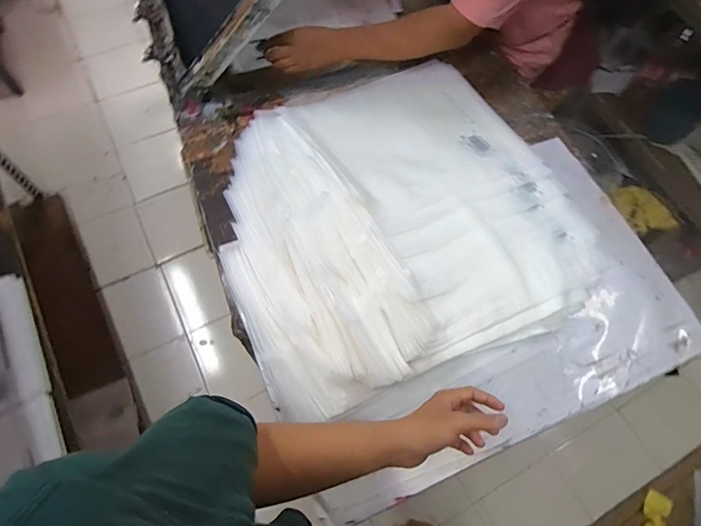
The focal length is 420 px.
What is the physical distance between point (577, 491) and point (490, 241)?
102.8cm

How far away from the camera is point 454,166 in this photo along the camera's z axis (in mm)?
791

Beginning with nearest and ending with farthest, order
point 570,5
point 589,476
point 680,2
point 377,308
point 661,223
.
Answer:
point 377,308
point 570,5
point 680,2
point 589,476
point 661,223

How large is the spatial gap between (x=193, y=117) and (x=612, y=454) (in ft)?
5.00

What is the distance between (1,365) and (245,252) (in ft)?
2.37

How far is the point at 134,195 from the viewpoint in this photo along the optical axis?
60.84 inches

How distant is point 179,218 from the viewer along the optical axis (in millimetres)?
1552

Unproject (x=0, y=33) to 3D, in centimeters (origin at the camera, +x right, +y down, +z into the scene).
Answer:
(-153.9, -101.0, 178.3)

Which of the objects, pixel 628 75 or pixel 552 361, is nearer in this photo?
pixel 552 361

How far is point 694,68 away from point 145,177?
1.85 meters

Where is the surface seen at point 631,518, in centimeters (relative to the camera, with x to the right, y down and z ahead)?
(82.8, 75.4, 125.6)

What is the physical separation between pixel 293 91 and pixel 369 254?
431 millimetres

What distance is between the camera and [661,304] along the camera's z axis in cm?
71.8

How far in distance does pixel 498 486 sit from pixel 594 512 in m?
0.32

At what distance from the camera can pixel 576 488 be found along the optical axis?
1.28 m

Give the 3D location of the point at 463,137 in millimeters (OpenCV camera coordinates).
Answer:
(222, -248, 831)

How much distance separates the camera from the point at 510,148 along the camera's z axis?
0.81 metres

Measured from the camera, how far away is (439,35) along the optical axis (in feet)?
2.94

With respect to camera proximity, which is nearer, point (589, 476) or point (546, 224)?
point (546, 224)

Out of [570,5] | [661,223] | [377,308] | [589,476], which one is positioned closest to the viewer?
[377,308]

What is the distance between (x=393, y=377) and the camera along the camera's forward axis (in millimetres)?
573

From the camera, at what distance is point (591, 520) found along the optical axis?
1.26 m
